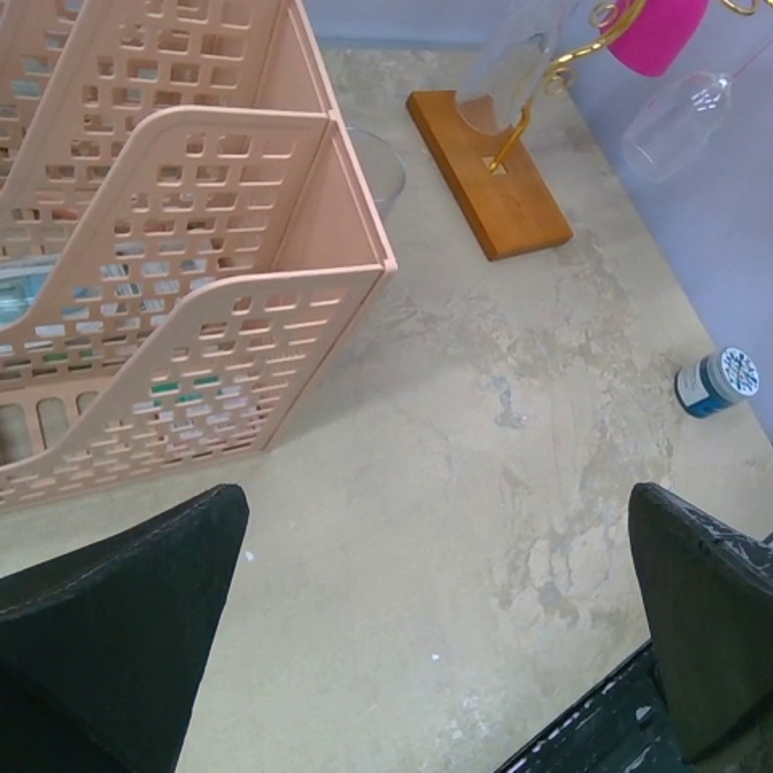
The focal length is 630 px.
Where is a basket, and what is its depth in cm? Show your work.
Position in the image: (227, 253)
Edges: (77, 222), (294, 405)
Span in pixels = sqrt((294 - 77)^2 + (405 - 222)^2) = 284 px
Physical span: about 15.4 cm
Distance = focal length * physical span / span in pixels = 630 * 15.4 / 284 = 34.2 cm
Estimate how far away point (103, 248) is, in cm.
31.4
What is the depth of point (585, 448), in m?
0.646
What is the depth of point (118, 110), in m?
0.337
